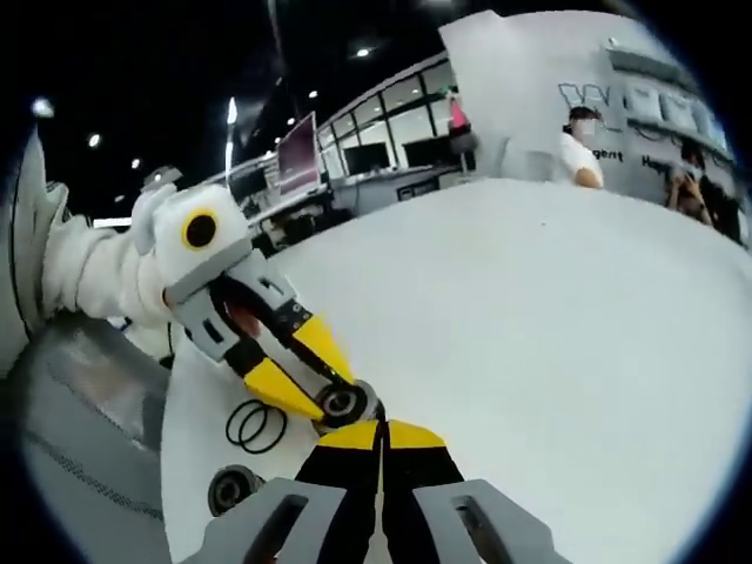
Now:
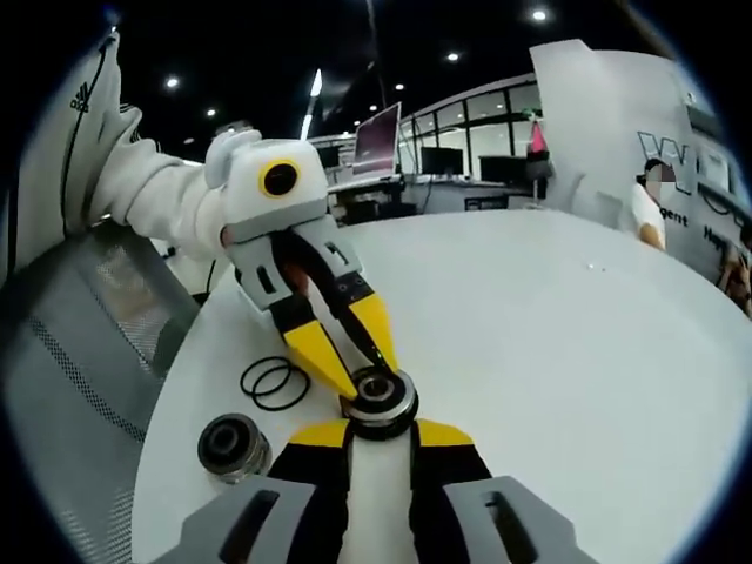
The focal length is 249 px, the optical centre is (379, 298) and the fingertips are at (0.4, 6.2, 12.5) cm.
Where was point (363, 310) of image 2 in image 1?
[307, 335]
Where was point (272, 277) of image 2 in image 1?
[218, 327]
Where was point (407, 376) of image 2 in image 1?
[365, 384]
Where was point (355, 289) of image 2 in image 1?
[295, 317]
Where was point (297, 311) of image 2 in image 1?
[249, 354]
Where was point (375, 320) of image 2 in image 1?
[321, 340]
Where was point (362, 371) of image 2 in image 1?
[324, 391]
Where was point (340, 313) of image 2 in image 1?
[289, 342]
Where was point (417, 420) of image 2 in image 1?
[388, 422]
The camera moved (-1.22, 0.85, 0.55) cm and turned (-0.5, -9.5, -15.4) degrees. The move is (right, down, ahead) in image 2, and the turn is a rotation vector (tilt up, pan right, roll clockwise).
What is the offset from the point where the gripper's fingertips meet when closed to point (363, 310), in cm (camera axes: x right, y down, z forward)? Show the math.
In image 1: (307, 335)
Lens distortion: too large to triangulate
Estimated depth: about 14.8 cm
Right of the camera = (x - centre x) * depth / focal length = (363 - 379) * 14.8 / 249 = -1.0 cm
Down from the camera = (y - centre y) * depth / focal length = (310 - 298) * 14.8 / 249 = 0.7 cm
Offset = (right, down, depth) - fingertips = (-1.0, 0.7, 14.8) - (0.4, 6.2, 12.5) = (-1.4, -5.5, 2.3) cm
If I closed now, would that point be between the fingertips? no
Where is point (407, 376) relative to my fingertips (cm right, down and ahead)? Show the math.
In image 1: (365, 384)
Lens distortion: too large to triangulate
Estimated depth: about 13.7 cm
Right of the camera: about 1.6 cm
Down from the camera: about 4.5 cm
Offset = (right, down, depth) - fingertips = (1.6, 4.5, 13.7) - (0.4, 6.2, 12.5) = (1.2, -1.7, 1.2) cm
If I closed now, would that point be between the fingertips? maybe
